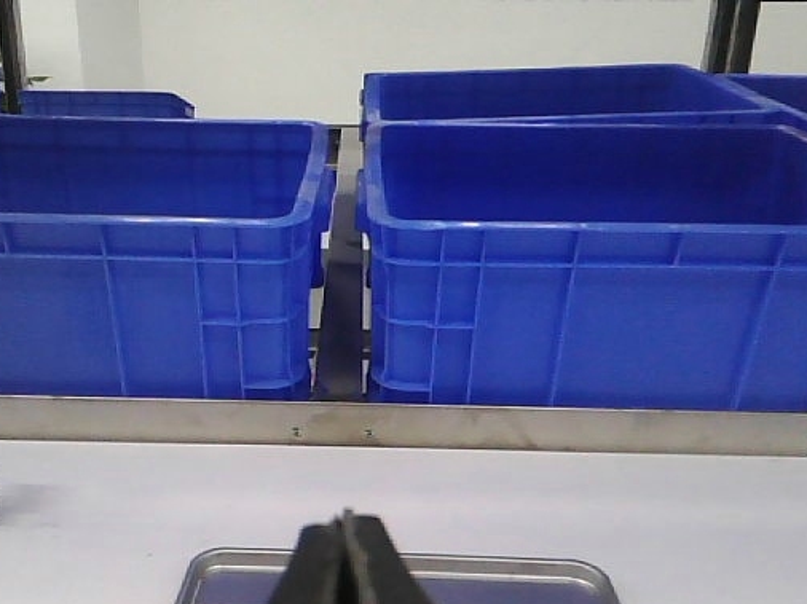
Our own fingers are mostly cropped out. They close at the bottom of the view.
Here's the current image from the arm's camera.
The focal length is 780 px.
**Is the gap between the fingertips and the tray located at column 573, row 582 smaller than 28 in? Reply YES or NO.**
YES

